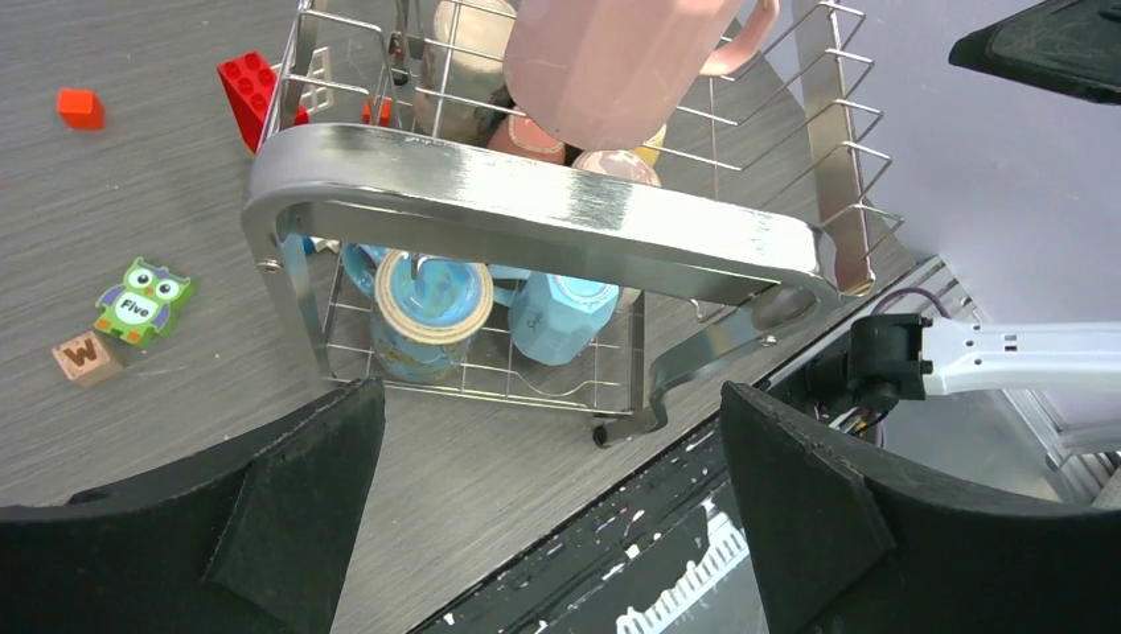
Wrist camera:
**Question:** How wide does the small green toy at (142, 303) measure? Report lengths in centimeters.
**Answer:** 5.7 centimeters

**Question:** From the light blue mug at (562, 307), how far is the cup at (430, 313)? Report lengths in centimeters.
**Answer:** 10.2 centimeters

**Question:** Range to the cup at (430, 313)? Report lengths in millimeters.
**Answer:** 395 millimeters

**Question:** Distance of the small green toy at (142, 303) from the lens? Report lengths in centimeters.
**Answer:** 47.7 centimeters

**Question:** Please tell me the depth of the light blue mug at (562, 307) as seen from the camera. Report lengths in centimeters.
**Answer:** 44.0 centimeters

